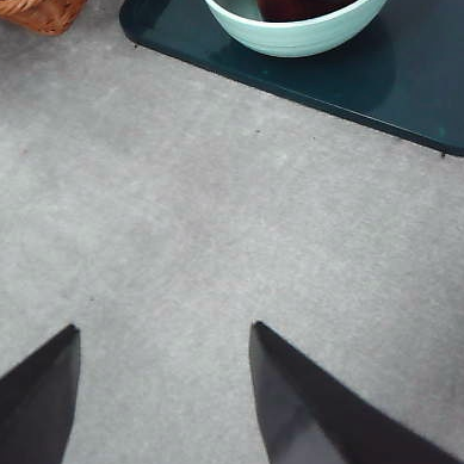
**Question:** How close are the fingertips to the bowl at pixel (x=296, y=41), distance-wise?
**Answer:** 228 millimetres

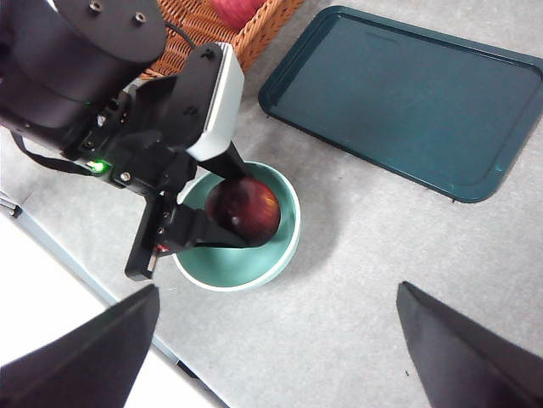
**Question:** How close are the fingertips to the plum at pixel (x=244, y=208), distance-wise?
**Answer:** 176 millimetres

